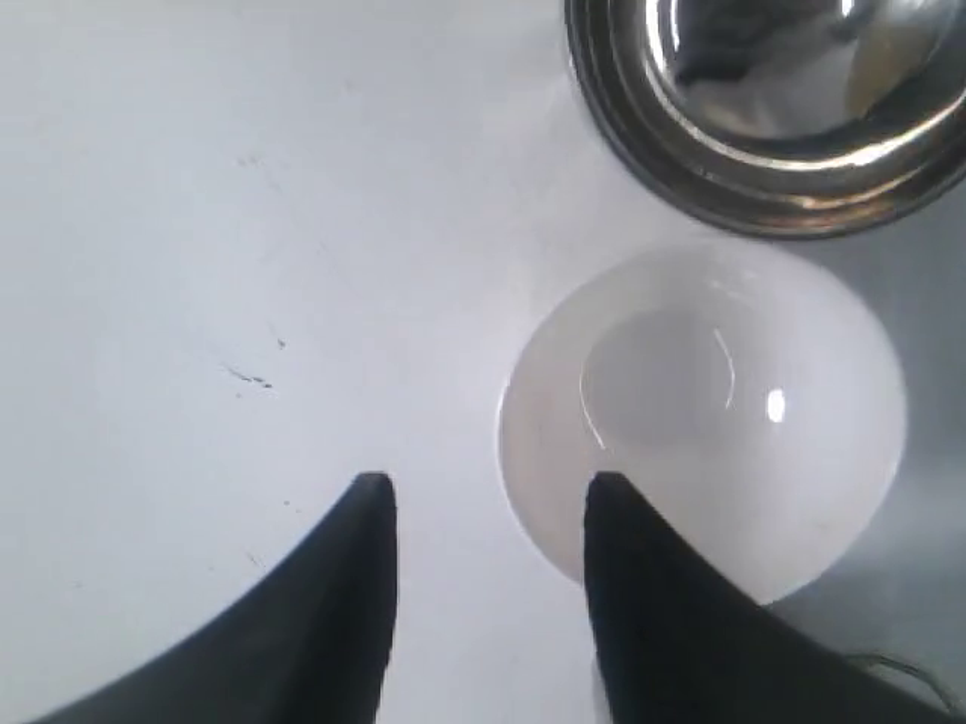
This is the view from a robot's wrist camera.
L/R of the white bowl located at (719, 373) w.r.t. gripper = right
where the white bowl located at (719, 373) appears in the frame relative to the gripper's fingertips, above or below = above
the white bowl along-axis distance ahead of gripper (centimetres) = 14.5
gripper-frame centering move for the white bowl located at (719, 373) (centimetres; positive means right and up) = [8.5, -3.8]
